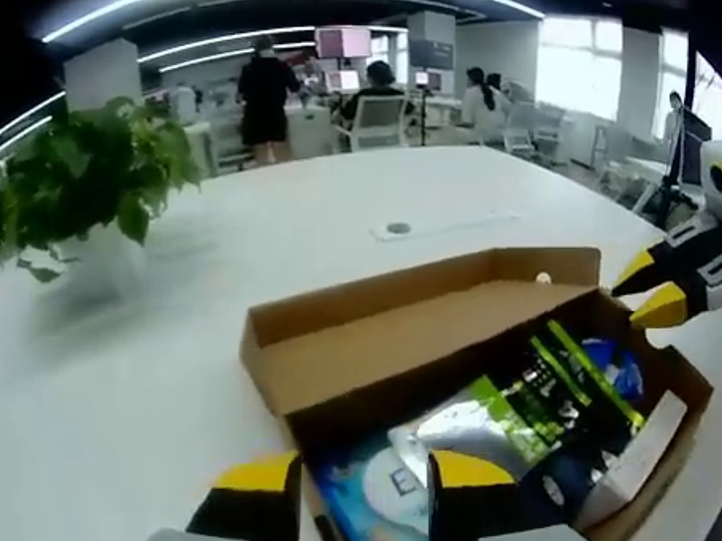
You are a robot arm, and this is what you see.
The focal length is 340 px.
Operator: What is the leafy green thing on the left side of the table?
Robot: It is a potted plant.
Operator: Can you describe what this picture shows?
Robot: A robot's yellow-tipped grippers are near an open cardboard box of packaged items on a white table, with people in an office behind it.
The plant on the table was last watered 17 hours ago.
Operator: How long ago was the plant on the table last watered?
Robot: It was last watered 17 hours ago.
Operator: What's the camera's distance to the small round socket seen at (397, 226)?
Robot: About 565 mm from the camera.
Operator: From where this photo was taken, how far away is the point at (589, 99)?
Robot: Somewhere near 3723 mm.
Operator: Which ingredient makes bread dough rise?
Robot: Yeast
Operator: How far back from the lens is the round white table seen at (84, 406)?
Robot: The depth is 252 mm.
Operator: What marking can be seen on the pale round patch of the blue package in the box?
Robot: It has a dark mark that looks like a letter E.
